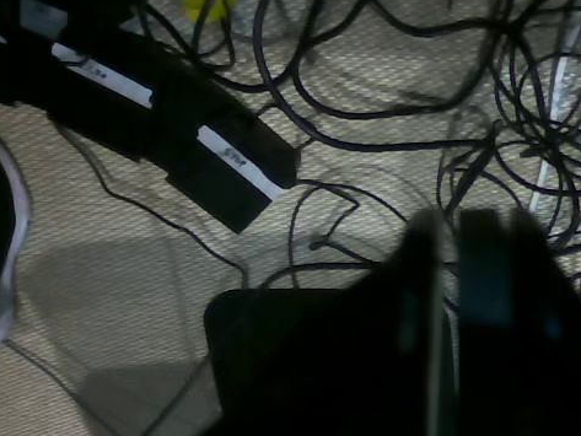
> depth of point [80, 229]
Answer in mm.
836 mm.
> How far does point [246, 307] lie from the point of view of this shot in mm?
808 mm.
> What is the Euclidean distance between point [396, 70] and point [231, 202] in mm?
200 mm.
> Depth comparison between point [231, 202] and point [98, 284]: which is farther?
Point [98, 284].
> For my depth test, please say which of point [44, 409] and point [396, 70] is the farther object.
Point [44, 409].
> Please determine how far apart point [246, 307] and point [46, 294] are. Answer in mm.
247 mm.
